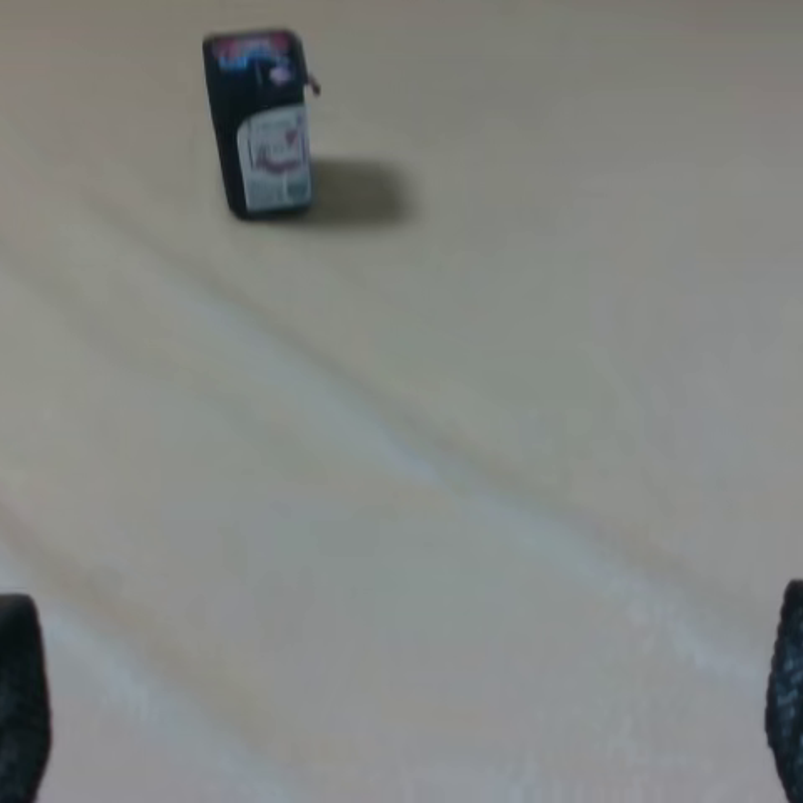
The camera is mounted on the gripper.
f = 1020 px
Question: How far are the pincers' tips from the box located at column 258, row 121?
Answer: about 14.5in

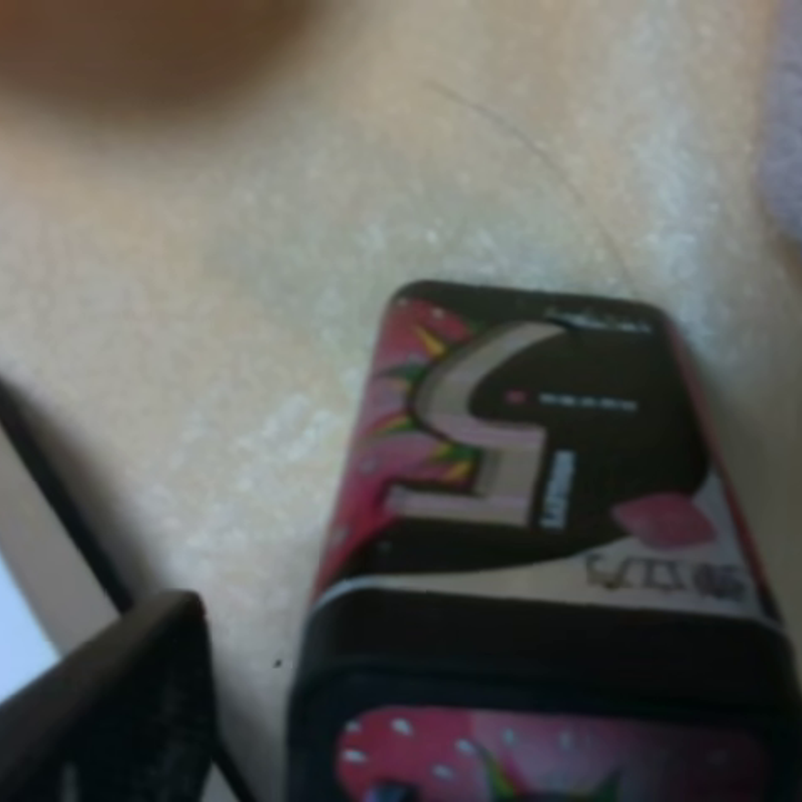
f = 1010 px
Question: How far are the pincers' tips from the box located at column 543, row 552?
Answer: about 1.4in

